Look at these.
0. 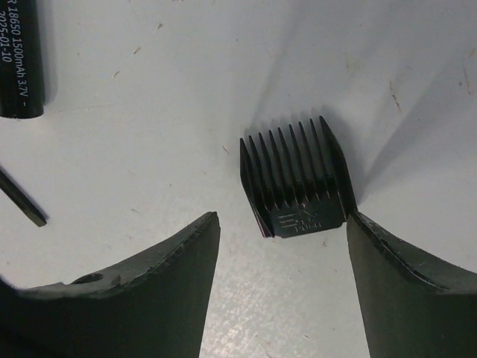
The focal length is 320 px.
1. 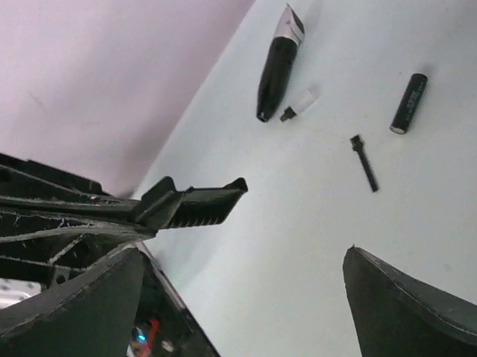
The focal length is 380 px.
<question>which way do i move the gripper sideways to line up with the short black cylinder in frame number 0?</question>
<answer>left</answer>
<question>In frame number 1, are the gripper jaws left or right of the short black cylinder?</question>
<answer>left</answer>
